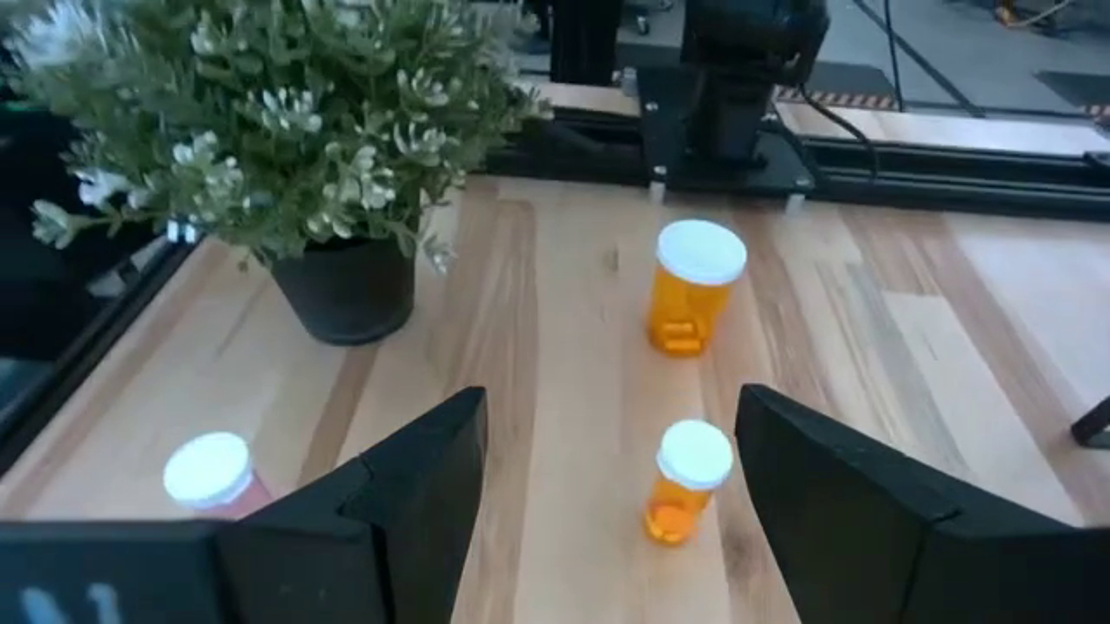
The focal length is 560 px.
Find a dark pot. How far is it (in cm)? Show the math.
Location: (349, 285)
Endpoints: (289, 300), (413, 285)
Size in the image = sqrt((413 - 289)^2 + (300 - 285)^2) = 125 px
Physical size: about 6.3 cm
Distance = focal length * physical size / size in the image = 560 * 6.3 / 125 = 28.2 cm
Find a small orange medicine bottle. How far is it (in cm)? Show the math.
Location: (696, 449)
Endpoints: (658, 469), (710, 496)
Size in the image = sqrt((710 - 658)^2 + (496 - 469)^2) = 59 px
Physical size: about 2.2 cm
Distance = focal length * physical size / size in the image = 560 * 2.2 / 59 = 20.9 cm
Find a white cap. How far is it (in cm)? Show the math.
Location: (699, 250)
Endpoints: (658, 238), (743, 266)
Size in the image = sqrt((743 - 658)^2 + (266 - 238)^2) = 89 px
Physical size: about 4.5 cm
Distance = focal length * physical size / size in the image = 560 * 4.5 / 89 = 28.3 cm
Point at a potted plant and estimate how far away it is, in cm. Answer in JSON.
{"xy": [287, 120], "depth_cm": 18.7}
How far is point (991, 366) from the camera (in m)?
0.331
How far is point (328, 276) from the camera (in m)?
0.267
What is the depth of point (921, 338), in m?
0.344
